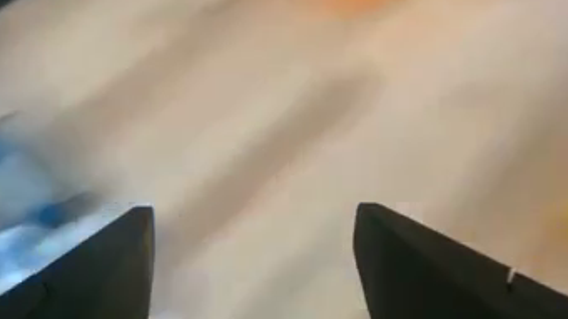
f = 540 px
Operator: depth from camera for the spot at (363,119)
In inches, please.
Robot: It's 15.8 inches away.
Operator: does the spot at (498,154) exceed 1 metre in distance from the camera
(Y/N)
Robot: N
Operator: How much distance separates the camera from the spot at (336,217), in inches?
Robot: Estimated at 14.7 inches.
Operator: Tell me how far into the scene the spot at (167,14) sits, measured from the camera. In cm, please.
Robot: The spot at (167,14) sits about 39.8 centimetres away.
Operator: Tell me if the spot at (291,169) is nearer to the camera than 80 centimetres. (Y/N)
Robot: Y
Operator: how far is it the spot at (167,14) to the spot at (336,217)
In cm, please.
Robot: Estimated: 19.4 centimetres.
